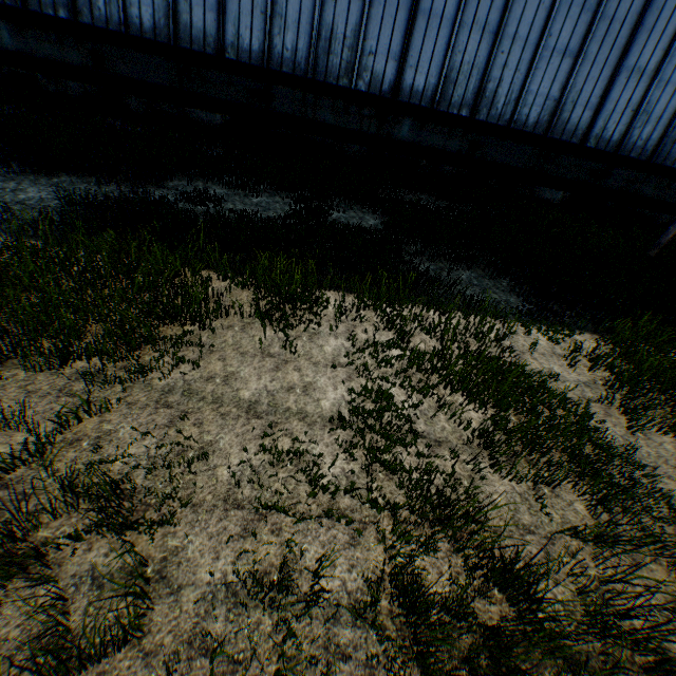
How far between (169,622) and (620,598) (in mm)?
3852

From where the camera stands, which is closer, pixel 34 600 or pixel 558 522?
pixel 34 600

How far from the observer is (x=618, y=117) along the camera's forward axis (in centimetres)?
1209

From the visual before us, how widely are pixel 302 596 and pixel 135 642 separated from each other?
1.20 metres

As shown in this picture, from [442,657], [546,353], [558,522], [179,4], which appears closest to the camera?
[442,657]

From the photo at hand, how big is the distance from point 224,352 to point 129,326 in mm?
1186

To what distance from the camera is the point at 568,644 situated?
2.59 metres

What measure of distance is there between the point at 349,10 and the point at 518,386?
12.3 meters

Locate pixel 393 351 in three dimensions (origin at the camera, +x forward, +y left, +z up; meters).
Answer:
(5.25, -0.86, -0.21)

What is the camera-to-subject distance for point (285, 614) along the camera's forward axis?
2.41 m

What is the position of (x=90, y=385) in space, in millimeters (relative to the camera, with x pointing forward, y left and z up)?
(3643, 2669, -507)

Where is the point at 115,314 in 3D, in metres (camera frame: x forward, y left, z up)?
(4.57, 3.01, 0.32)

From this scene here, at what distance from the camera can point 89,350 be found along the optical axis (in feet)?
13.0

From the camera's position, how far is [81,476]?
10.2ft

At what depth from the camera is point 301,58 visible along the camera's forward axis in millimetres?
10969

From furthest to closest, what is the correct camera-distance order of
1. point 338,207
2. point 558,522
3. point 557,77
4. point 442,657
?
1. point 557,77
2. point 338,207
3. point 558,522
4. point 442,657

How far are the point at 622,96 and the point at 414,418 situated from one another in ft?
49.2

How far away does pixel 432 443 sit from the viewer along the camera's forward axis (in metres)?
4.13

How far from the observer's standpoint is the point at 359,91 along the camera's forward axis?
1124 cm

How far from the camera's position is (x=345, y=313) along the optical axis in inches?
216

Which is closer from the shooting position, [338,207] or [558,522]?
[558,522]

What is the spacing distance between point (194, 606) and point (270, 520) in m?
0.81
